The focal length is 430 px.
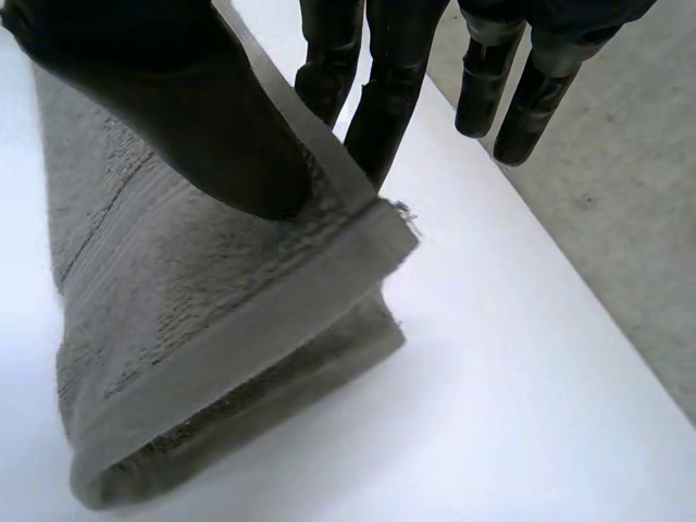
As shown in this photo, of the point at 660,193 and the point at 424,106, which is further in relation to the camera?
the point at 424,106

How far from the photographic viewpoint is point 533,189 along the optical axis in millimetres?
706

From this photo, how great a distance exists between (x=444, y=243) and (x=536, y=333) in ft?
0.49

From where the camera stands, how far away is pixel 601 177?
2.069 ft

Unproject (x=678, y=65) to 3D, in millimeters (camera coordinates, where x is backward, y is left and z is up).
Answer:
(-556, -437, 251)

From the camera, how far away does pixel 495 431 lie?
0.38 m

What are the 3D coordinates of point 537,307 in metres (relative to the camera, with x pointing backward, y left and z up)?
(-0.533, -0.241, -0.062)

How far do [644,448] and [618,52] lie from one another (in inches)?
20.64

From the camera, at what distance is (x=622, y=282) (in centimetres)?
62.0

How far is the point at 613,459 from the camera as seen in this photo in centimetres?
43.3

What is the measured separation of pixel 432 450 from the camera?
33.7 cm

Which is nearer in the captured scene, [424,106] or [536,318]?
[536,318]

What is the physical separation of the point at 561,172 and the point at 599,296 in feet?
0.66

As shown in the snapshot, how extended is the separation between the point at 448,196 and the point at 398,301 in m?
0.22

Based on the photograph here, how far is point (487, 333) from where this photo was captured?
45.4cm

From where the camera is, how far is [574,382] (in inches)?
18.87

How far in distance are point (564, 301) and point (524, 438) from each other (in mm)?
253

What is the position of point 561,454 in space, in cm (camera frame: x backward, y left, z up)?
(-40.2, -20.6, -18.6)

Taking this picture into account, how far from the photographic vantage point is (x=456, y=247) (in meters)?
0.51

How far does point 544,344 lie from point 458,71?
21.08 inches

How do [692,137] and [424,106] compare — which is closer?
[692,137]
